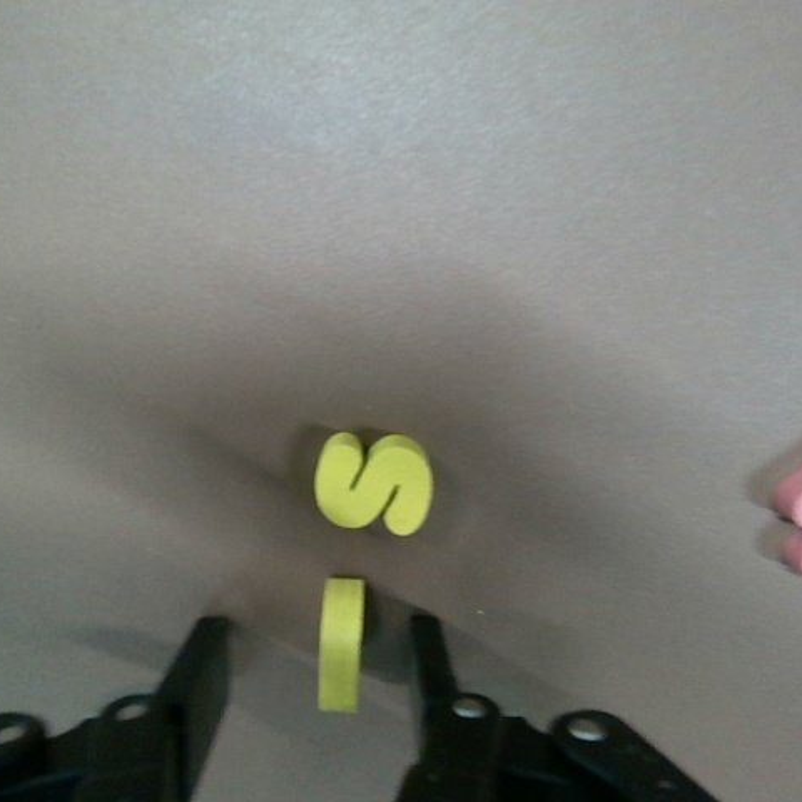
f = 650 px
To line the gripper up with the yellow letter at pixel (360, 488), it should move 11 mm to the right and 48 mm up.
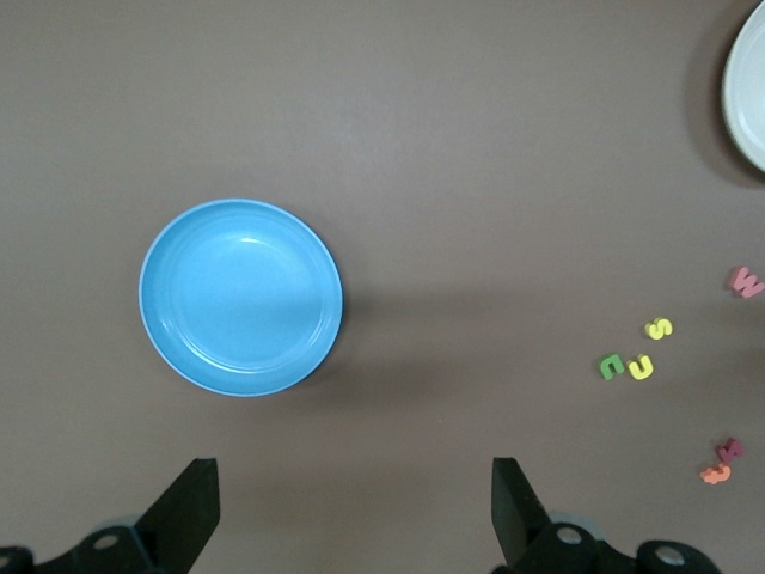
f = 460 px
To line the gripper up with the blue plate at pixel (240, 292), it should move 138 mm to the left and 35 mm up.
